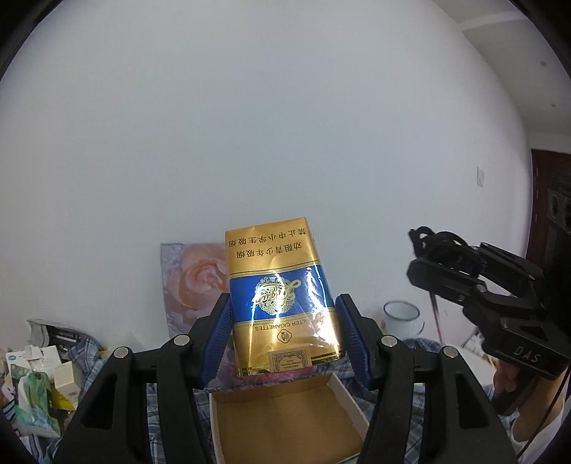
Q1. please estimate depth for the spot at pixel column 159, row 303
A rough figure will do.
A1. 40 cm.

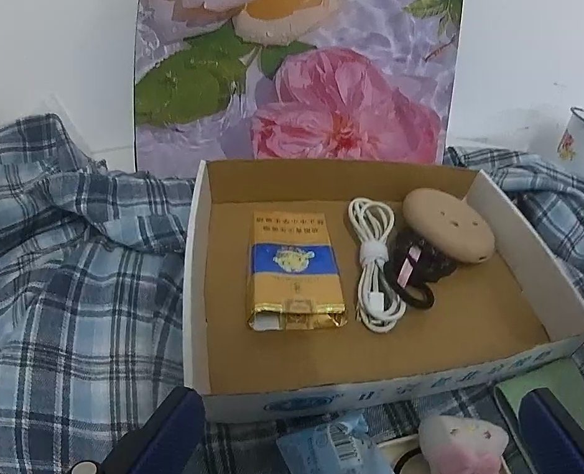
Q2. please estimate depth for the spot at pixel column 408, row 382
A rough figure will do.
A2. 16 cm.

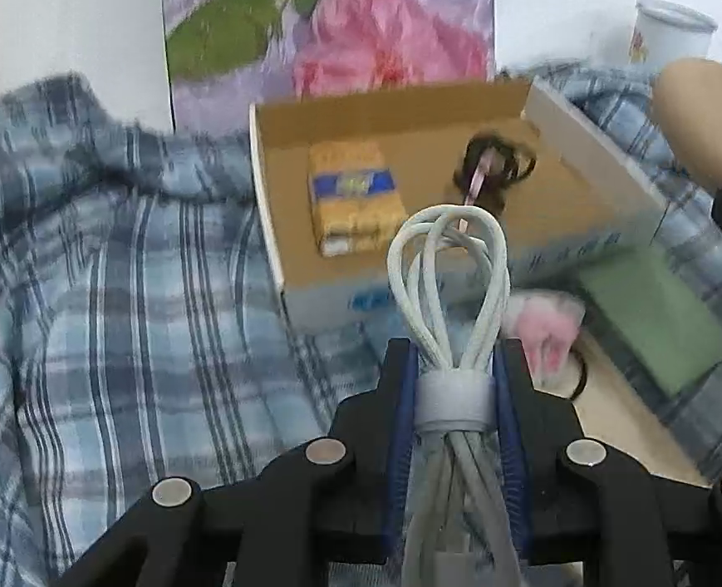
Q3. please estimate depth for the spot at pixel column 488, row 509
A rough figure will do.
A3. 10 cm.

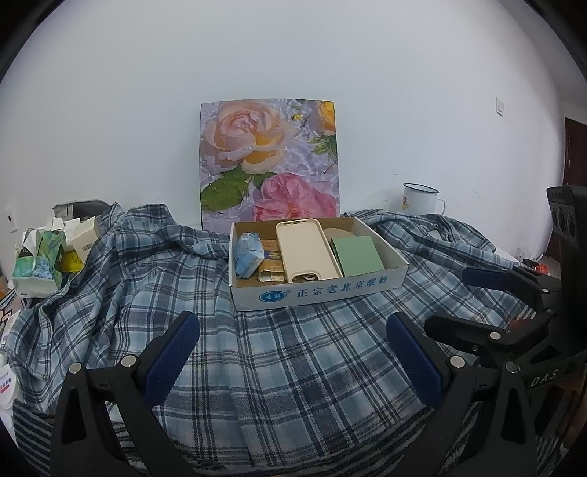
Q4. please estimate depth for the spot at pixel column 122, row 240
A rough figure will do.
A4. 29 cm.

